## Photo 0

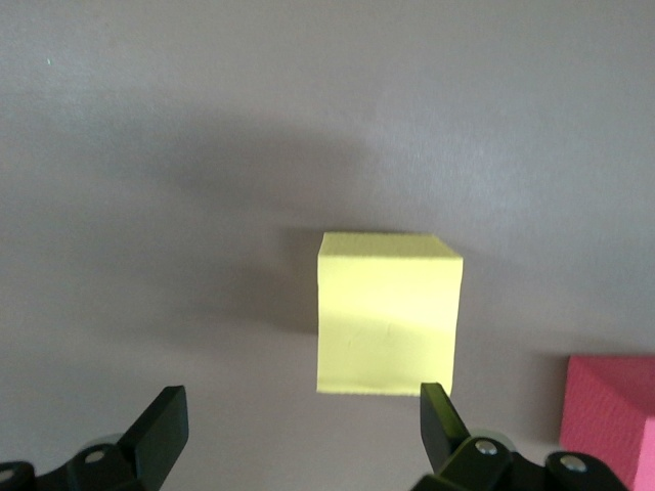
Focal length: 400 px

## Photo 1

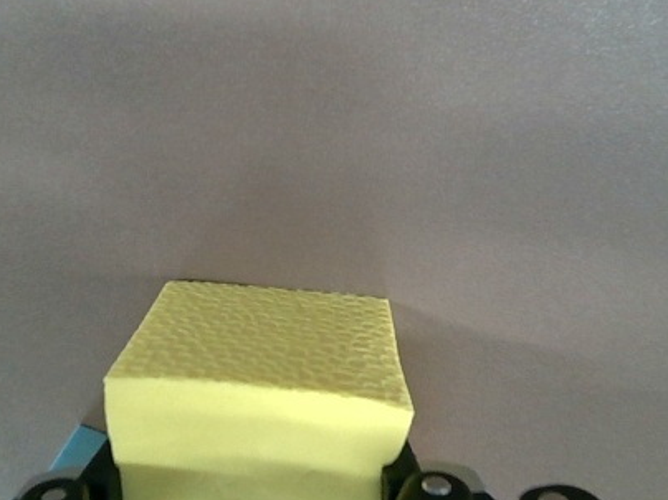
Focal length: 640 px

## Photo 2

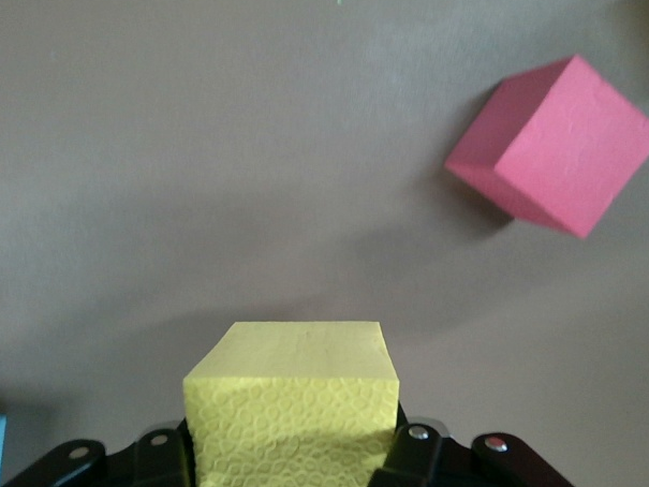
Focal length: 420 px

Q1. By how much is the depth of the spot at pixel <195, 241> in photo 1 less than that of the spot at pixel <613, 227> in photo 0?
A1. 3.6 centimeters

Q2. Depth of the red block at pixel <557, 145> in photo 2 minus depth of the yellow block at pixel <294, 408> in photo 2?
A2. 7.2 centimeters

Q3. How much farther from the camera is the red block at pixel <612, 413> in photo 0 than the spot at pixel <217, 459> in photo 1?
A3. 7.5 centimeters

